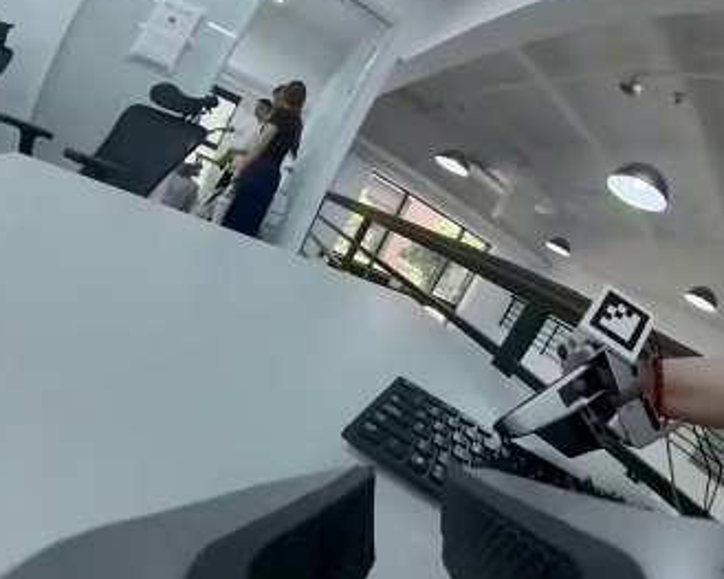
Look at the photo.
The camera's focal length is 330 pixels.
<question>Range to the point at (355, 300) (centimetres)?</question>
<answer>67.4 cm</answer>
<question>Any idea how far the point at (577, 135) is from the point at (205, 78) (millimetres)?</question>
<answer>4321 mm</answer>
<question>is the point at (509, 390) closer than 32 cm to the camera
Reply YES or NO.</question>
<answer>NO</answer>
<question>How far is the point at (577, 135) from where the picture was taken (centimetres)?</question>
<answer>372.7 cm</answer>
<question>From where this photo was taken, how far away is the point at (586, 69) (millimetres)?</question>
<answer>2675 mm</answer>
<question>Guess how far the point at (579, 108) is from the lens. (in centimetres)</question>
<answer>326.5 cm</answer>
